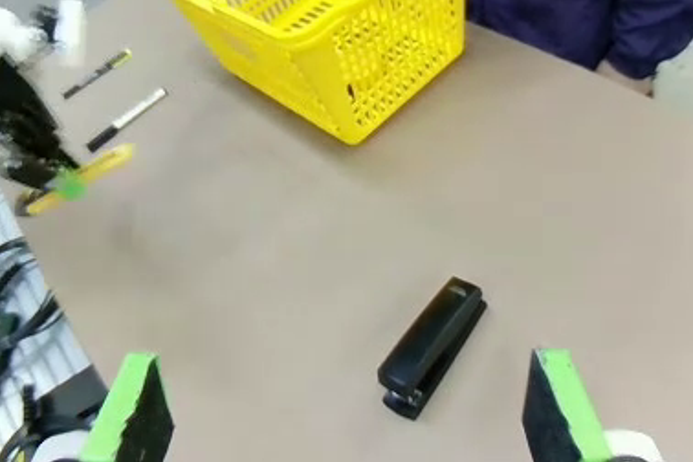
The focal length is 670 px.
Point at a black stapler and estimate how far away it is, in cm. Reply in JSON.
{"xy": [413, 371], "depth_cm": 49.1}
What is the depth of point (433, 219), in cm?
63.3
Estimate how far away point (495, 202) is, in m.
0.62
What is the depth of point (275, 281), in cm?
64.1
